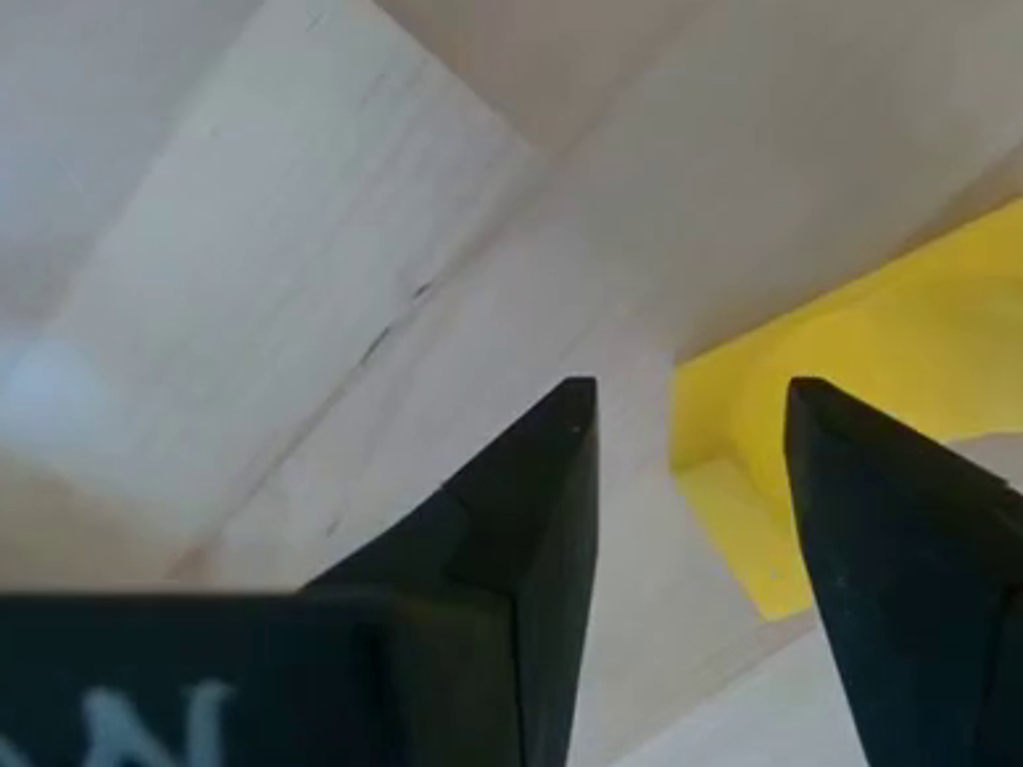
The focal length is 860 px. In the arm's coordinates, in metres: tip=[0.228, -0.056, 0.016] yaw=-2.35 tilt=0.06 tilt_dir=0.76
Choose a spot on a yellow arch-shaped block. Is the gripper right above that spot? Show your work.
Yellow arch-shaped block: pixel (934, 391)
Going straight down, the gripper lands at: (674, 338)
Gap right in the picture: about 0.041 m
Gap up in the picture: about -0.006 m
Picture right, in the arm's axes = (cos(yaw), sin(yaw)) = (cos(-2.35), sin(-2.35)) = (-0.703, -0.711)
Picture up, in the arm's axes = (-sin(yaw), cos(yaw)) = (0.711, -0.703)
Move = gap right * picture right + gap up * picture up = 0.041 * (-0.703, -0.711) + (-0.006) * (0.711, -0.703) = (-0.033, -0.025) m
Target = tip + move = (0.228, -0.056) + (-0.033, -0.025) = (0.195, -0.081) m
Distance to move = sqrt((-0.033)^2 + (-0.025)^2) = 0.041 m
Lined up (within 0.02 m)? 0.041 >= 0.02, so no
